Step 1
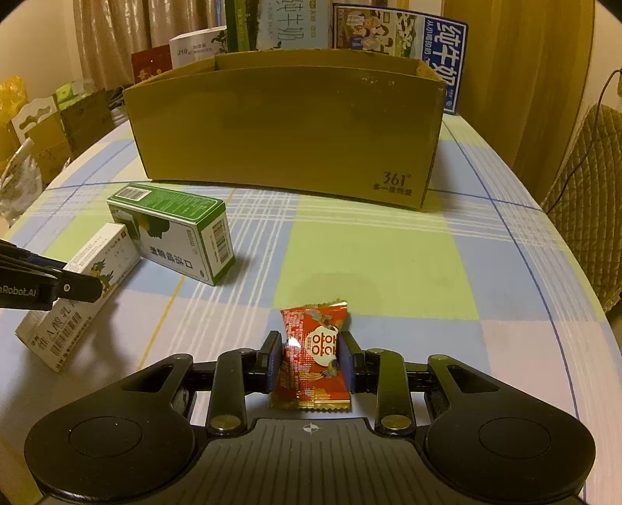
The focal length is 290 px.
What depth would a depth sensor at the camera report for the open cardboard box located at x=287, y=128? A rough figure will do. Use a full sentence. The photo places the open cardboard box located at x=287, y=128 at a depth of 10 inches.
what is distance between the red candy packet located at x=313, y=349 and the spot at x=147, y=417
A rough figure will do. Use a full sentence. In the real scene, the red candy packet located at x=313, y=349 and the spot at x=147, y=417 are separated by 4 inches, point to point.
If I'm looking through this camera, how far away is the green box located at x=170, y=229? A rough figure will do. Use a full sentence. The depth of the green box located at x=170, y=229 is 7 inches.
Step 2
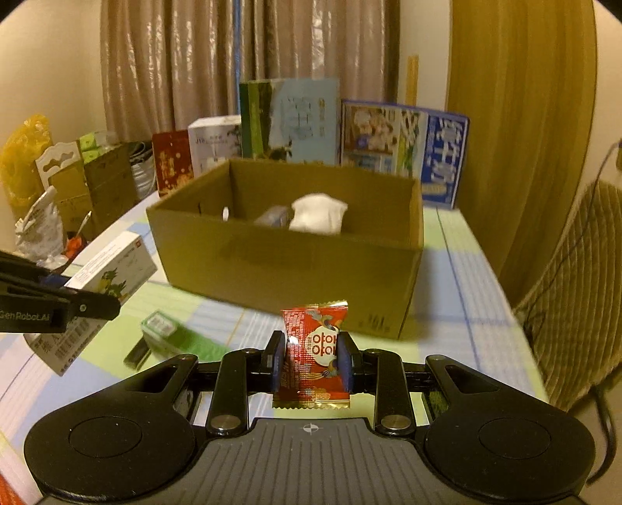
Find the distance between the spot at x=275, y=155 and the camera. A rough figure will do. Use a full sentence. Looking through the camera, the spot at x=275, y=155 is about 24 inches away.
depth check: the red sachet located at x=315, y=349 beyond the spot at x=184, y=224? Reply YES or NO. NO
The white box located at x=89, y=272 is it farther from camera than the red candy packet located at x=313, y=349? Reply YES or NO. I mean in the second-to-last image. YES
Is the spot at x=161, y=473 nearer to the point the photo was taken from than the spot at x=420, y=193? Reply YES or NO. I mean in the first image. YES
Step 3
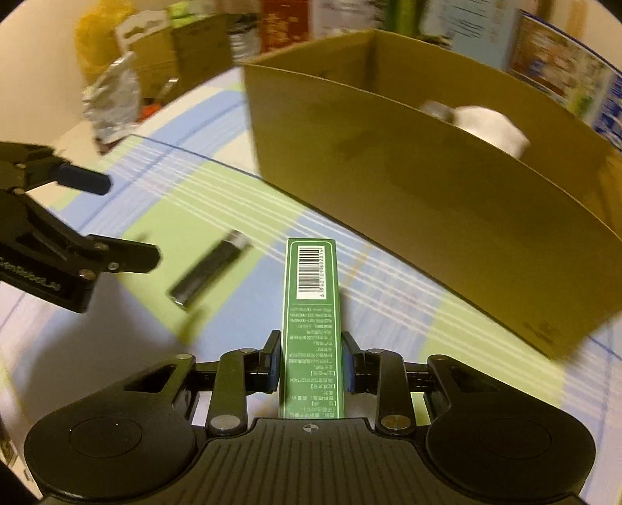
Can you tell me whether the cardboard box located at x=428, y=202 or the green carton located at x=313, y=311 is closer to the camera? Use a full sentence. From the camera's viewpoint, the closer of the cardboard box located at x=428, y=202 and the green carton located at x=313, y=311 is the green carton.
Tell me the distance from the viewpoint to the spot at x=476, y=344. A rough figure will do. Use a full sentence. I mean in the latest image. From the lens, the spot at x=476, y=344 is about 8 inches away.
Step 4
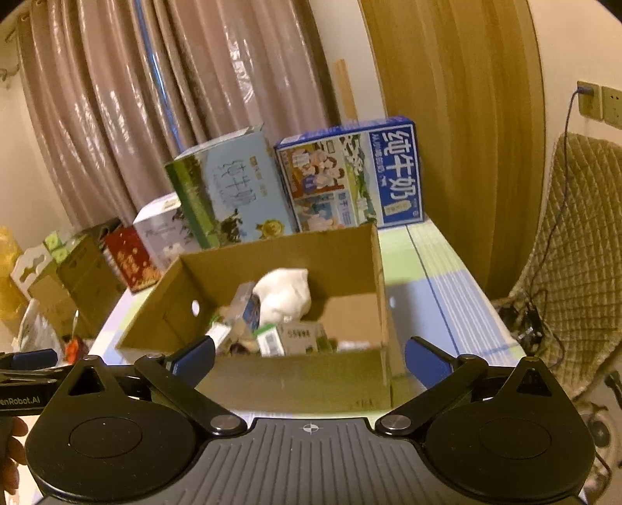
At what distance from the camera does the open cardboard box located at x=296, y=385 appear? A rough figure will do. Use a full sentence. The photo places the open cardboard box located at x=296, y=385 at a depth of 11 inches.
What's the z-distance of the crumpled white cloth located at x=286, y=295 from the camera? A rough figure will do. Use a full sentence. Looking through the camera, the crumpled white cloth located at x=286, y=295 is about 17 inches away.
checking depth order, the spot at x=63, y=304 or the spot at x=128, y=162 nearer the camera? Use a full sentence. Of the spot at x=63, y=304 and the spot at x=128, y=162, nearest the camera position is the spot at x=63, y=304.
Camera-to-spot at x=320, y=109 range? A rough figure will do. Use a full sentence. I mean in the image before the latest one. The spot at x=320, y=109 appears at a camera distance of 7 inches.
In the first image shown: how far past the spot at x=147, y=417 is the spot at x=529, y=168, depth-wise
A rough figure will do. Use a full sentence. The spot at x=529, y=168 is more remote from the camera than the spot at x=147, y=417 by 25 inches.
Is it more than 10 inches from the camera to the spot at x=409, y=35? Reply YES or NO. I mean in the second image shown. YES
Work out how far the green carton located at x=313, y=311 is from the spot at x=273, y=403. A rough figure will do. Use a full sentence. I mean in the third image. The estimated distance from the spot at x=273, y=403 to the green carton located at x=313, y=311 is 3 inches.
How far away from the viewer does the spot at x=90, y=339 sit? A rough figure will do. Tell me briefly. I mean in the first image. The spot at x=90, y=339 sits 7 inches from the camera.
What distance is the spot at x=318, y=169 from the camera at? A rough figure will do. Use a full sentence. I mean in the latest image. Seen from the camera, the spot at x=318, y=169 lies at a depth of 22 inches.
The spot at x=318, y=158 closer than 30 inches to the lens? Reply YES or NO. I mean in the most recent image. YES
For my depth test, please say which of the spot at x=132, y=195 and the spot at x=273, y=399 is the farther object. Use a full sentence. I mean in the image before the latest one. Of the spot at x=132, y=195 and the spot at x=273, y=399, the more remote from the camera is the spot at x=132, y=195.
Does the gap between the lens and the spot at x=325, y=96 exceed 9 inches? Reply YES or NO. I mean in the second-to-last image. NO
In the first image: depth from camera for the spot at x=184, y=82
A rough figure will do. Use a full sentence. The photo places the spot at x=184, y=82 at a depth of 9 inches.
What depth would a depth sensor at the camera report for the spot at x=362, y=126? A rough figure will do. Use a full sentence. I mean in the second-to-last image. The spot at x=362, y=126 lies at roughly 6 inches from the camera.
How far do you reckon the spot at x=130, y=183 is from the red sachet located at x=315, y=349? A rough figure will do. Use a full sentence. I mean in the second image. A straight line from the spot at x=130, y=183 to the red sachet located at x=315, y=349 would be 62 inches long.
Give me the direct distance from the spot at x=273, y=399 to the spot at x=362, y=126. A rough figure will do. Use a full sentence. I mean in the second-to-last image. The estimated distance from the spot at x=362, y=126 to the spot at x=273, y=399 is 7 inches.
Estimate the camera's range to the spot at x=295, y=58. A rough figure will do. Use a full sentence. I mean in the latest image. The distance between the lens and the spot at x=295, y=58 is 45 inches.
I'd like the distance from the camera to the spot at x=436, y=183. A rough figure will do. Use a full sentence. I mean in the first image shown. The z-distance from the camera to the spot at x=436, y=183 is 12 inches.
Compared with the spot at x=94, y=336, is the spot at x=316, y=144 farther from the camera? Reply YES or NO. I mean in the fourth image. NO
